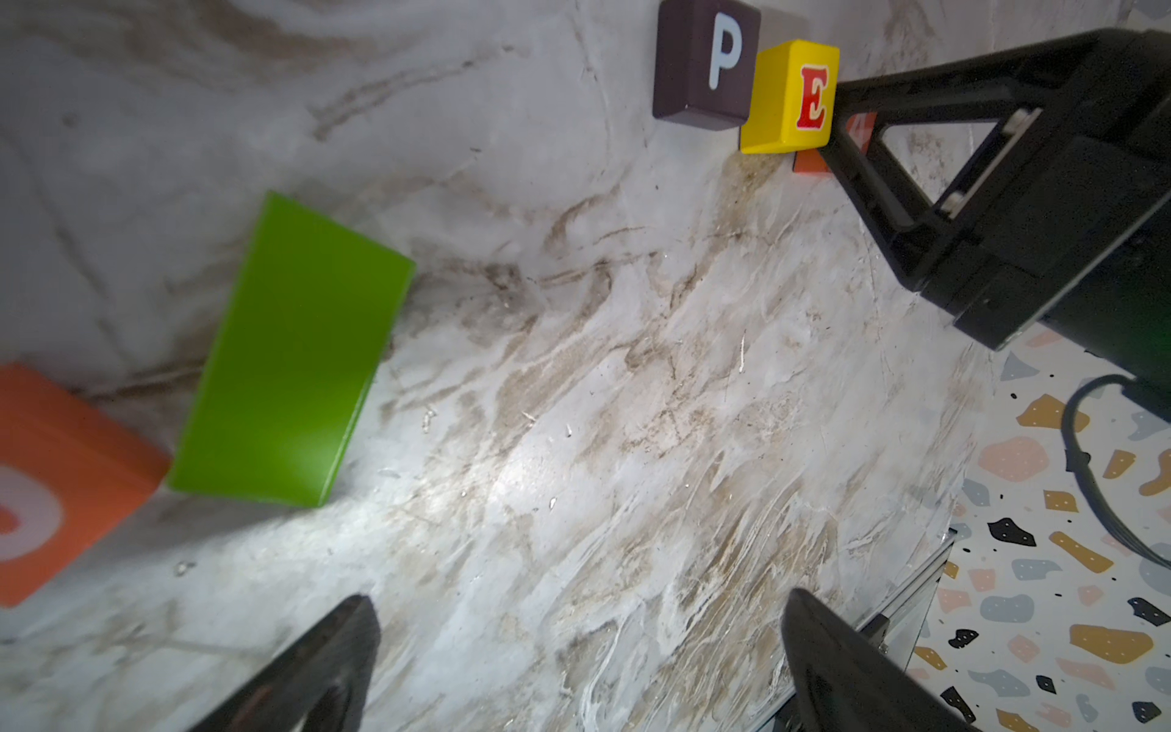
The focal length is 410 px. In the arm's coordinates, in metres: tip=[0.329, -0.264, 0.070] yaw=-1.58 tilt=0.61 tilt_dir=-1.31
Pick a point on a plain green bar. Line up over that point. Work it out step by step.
Plain green bar: pixel (323, 283)
Going straight down, the gripper lands at: (487, 492)
Error right in the image: about -0.038 m
Error up in the image: about 0.069 m
Image right, in the arm's axes = (cos(yaw), sin(yaw)) = (cos(-1.58), sin(-1.58)) = (-0.009, -1.000)
Image up, in the arm's axes = (-sin(yaw), cos(yaw)) = (1.000, -0.009)
Move = error right * image right + error up * image up = -0.038 * (-0.009, -1.000) + 0.069 * (1.000, -0.009) = (0.069, 0.037) m
New position = tip + move = (0.329, -0.264) + (0.069, 0.037) = (0.398, -0.227) m
Length of the move = sqrt(0.069^2 + 0.037^2) = 0.078 m
Already lined up (within 0.02 m)? 0.078 >= 0.02, so no
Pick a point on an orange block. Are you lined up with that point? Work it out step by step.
Orange block: pixel (91, 468)
Going straight down, the gripper lands at: (487, 492)
Error right in the image: about -0.078 m
Error up in the image: about 0.040 m
Image right, in the arm's axes = (cos(yaw), sin(yaw)) = (cos(-1.58), sin(-1.58)) = (-0.009, -1.000)
Image up, in the arm's axes = (-sin(yaw), cos(yaw)) = (1.000, -0.009)
Move = error right * image right + error up * image up = -0.078 * (-0.009, -1.000) + 0.040 * (1.000, -0.009) = (0.041, 0.078) m
New position = tip + move = (0.329, -0.264) + (0.041, 0.078) = (0.370, -0.186) m
Length of the move = sqrt(0.041^2 + 0.078^2) = 0.088 m
Lined up (within 0.02 m)? 0.088 >= 0.02, so no
